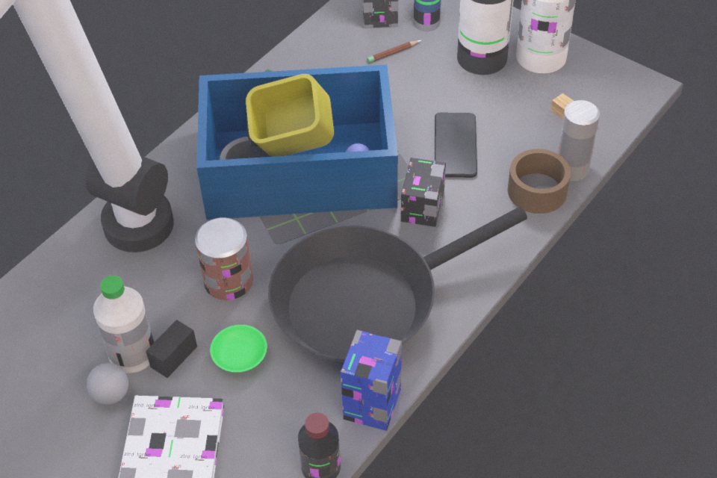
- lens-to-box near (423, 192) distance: 6 feet.
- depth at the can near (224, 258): 5 feet.
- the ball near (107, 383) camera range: 5 feet.
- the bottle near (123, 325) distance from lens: 5 feet.
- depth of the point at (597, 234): 9 feet.
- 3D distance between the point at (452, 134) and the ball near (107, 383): 2 feet.
